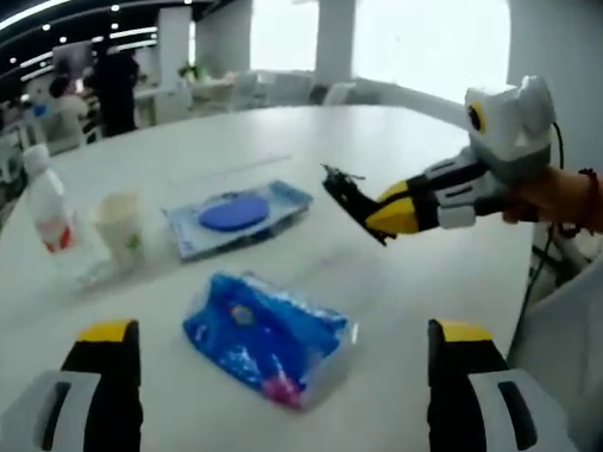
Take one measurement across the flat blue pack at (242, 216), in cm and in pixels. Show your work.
True size ≈ 20.6 cm
Opposite edges: (175, 237), (311, 196)
Size in pixels = √((311 − 175)² + (237 − 196)²) = 142 px
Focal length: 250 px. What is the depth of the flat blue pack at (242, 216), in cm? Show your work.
Depth = focal length × true size / size in pixels = 250 × 20.6 / 142 = 36.3 cm
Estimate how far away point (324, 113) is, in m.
1.144
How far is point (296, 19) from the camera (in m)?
2.875
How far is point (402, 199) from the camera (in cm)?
20.2
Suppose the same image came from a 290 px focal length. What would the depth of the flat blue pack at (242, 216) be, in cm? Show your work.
Depth = focal length × true size / size in pixels = 290 × 20.6 / 142 = 42.1 cm
